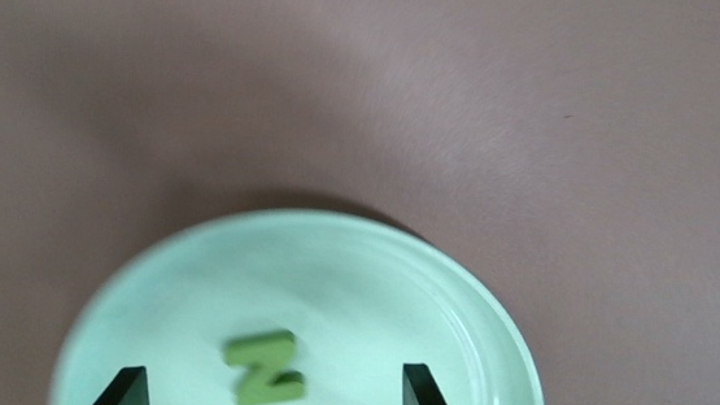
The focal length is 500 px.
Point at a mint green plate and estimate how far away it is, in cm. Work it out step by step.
Position in the image: (372, 301)
Opposite edges: (60, 358), (531, 358)
Size in the image = 531 - 60 = 471 px
Actual size ≈ 18.0 cm
Depth = focal length · actual size / size in the image = 500 · 18.0 / 471 = 19.1 cm
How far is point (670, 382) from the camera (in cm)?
21.9
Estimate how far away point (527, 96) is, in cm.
19.2
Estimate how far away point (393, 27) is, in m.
0.19
